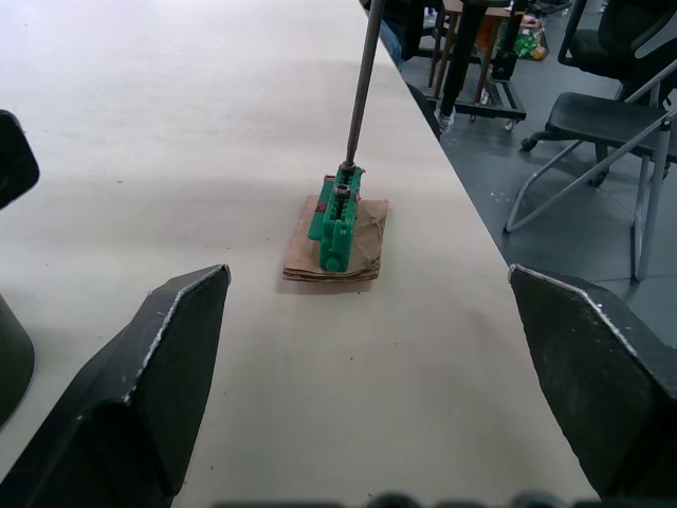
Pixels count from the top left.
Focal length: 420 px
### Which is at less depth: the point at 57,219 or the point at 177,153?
point at 57,219

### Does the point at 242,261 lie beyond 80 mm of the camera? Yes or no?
yes

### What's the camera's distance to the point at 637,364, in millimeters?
61

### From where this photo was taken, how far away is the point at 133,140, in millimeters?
188

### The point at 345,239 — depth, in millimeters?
117

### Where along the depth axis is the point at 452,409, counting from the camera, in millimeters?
95

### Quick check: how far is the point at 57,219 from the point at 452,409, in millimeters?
137

